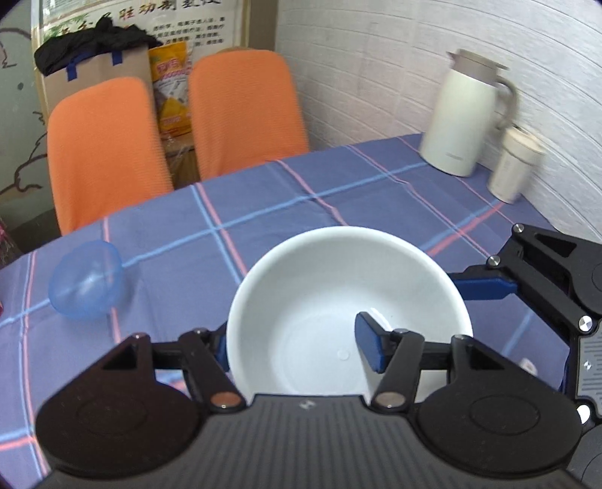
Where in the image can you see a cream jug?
(463, 116)

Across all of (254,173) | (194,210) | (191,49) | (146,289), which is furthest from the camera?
(191,49)

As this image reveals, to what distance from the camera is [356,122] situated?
2.763 ft

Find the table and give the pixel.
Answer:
(301,195)

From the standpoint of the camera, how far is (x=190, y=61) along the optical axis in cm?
89.7

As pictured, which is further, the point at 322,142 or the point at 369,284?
the point at 322,142

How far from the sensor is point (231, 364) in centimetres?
10.0

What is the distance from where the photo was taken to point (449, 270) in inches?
12.57

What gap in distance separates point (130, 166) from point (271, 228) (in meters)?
0.543

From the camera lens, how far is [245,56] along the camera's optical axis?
2.266ft

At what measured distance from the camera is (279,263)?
0.126 meters

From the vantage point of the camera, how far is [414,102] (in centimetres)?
63.0

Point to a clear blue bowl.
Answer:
(86, 280)

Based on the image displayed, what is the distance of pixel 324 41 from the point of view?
0.789 meters

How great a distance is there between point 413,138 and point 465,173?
168mm

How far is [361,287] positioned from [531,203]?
56.9 centimetres

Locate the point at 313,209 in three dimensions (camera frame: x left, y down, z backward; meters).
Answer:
(-0.003, -0.055, -0.376)

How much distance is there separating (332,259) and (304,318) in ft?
0.110

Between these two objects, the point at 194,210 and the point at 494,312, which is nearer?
the point at 494,312

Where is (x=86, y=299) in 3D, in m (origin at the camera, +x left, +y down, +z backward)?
(0.255, 0.057, -0.239)

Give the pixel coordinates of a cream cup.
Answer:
(514,169)
